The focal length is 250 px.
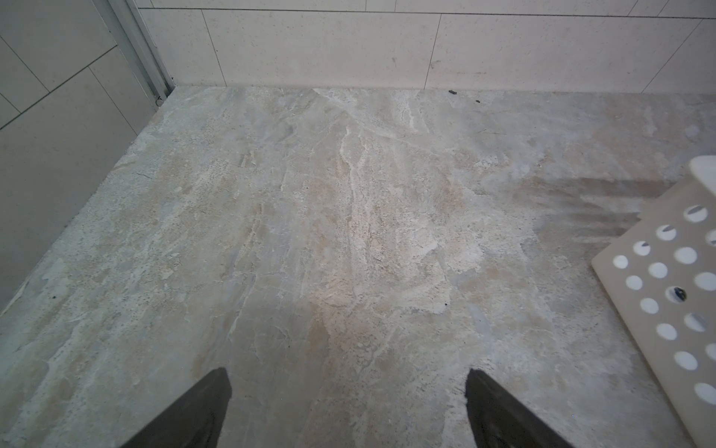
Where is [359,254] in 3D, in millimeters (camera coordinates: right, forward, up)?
(9, 201, -14)

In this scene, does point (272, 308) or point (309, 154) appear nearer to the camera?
point (272, 308)

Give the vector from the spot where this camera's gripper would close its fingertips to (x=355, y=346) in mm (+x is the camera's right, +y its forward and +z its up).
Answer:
(6, 69, -17)

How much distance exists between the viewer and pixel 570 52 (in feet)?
1.129

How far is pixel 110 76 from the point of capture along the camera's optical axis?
312mm

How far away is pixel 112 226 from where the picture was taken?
21.5 cm

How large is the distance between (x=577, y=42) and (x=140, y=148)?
1.831 ft

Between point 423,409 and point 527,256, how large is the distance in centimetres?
13.9

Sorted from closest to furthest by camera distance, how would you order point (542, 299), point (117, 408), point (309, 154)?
point (117, 408) < point (542, 299) < point (309, 154)

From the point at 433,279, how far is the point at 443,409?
77 millimetres

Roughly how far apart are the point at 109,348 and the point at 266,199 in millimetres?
144

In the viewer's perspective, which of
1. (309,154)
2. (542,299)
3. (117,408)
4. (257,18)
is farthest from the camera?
(257,18)

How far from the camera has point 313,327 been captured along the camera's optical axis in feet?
0.556

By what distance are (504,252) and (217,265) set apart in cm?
22.8

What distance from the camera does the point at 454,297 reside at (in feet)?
0.597

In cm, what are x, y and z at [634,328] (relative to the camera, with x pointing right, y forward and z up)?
(18.5, 16.1, -5.6)

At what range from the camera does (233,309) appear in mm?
176

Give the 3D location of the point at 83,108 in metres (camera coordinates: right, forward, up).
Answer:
(-0.296, 0.281, 0.134)

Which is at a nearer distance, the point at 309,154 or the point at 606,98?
the point at 309,154

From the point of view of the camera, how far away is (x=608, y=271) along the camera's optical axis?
178 millimetres

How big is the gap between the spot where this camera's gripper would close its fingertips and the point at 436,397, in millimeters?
85

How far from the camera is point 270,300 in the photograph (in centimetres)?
18.0

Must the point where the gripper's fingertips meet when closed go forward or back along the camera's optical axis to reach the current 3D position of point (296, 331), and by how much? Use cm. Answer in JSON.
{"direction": "forward", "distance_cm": 7.4}

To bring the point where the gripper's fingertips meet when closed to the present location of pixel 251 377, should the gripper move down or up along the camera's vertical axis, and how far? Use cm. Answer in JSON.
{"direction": "down", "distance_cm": 3.0}

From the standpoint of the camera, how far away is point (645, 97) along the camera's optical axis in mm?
340

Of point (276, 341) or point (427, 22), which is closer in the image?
point (276, 341)

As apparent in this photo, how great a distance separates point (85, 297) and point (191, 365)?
0.100 m
